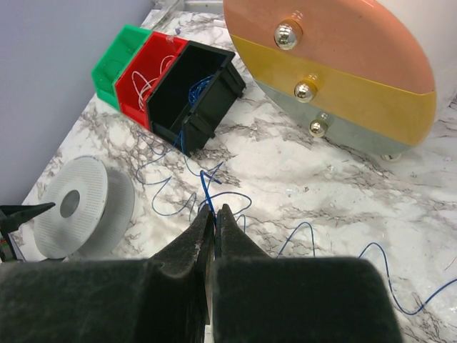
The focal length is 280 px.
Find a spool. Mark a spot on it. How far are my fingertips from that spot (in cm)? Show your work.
Where the fingertips would meet: at (219, 210), depth ≈ 14.9 cm
Spool: at (93, 194), depth ≈ 49.5 cm
Forward = object depth − fingertip depth = 49.5 − 14.9 = 34.6 cm
Right of the fingertips ≈ -23.9 cm
Down from the fingertips ≈ 1.8 cm
Straight-line distance = √(forward² + right² + down²) = √(34.6² + (-23.9)² + 1.8²) = 42.1 cm
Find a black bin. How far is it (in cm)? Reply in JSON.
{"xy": [172, 116], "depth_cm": 55.2}
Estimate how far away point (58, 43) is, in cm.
69.8
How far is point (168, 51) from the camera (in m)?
0.589
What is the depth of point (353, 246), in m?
0.340
